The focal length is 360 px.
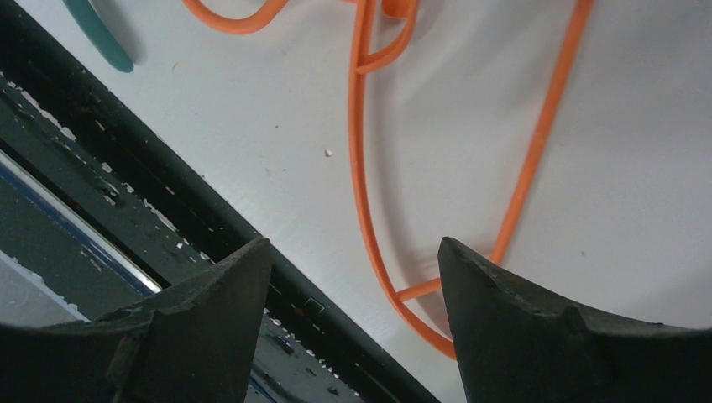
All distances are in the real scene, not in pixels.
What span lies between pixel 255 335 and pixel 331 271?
10.9 centimetres

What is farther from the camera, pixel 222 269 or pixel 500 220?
pixel 500 220

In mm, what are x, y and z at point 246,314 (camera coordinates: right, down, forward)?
(-35, 35, 114)

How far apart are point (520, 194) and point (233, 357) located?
16.0cm

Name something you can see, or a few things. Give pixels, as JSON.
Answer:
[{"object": "thin orange plastic hanger", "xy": [361, 168]}]

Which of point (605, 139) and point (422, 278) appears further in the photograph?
point (422, 278)

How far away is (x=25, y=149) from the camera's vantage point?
22.7 cm

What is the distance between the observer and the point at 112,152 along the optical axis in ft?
0.735

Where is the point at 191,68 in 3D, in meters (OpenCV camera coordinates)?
(-0.091, -0.072, 0.195)

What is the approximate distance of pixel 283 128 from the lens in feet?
0.658

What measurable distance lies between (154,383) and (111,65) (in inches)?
7.59

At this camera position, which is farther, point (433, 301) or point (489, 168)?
point (433, 301)

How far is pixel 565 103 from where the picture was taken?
0.175 metres

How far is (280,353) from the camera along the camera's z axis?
263 mm

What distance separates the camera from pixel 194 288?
91mm

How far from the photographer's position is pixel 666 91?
167 mm

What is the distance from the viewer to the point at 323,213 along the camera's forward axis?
217 millimetres

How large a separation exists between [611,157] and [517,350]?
15.0 centimetres
